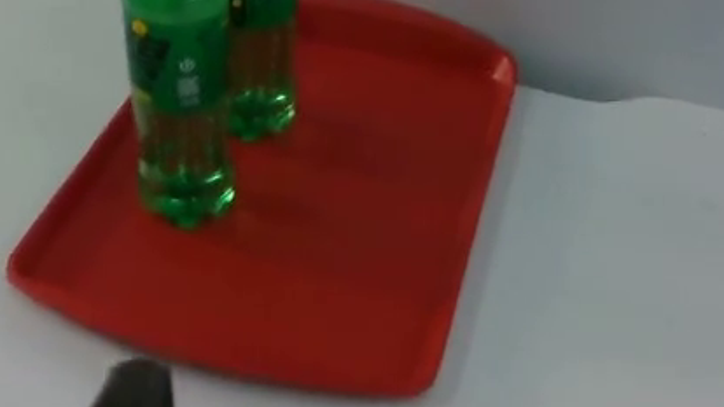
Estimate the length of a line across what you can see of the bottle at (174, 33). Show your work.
Actual size ~ 5.7 cm
Endpoints: (127, 35), (228, 32)
Apparent size = sqrt((228 - 127)**2 + (35 - 32)**2) = 101 px
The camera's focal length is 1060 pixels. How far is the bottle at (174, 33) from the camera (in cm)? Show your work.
Distance = focal length * actual size / apparent size = 1060 * 5.7 / 101 = 59.8 cm
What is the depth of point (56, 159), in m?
0.73
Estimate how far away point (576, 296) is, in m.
0.62
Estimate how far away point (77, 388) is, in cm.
10.8
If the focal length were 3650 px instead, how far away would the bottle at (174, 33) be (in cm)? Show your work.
Distance = focal length * actual size / apparent size = 3650 * 5.7 / 101 = 206.0 cm
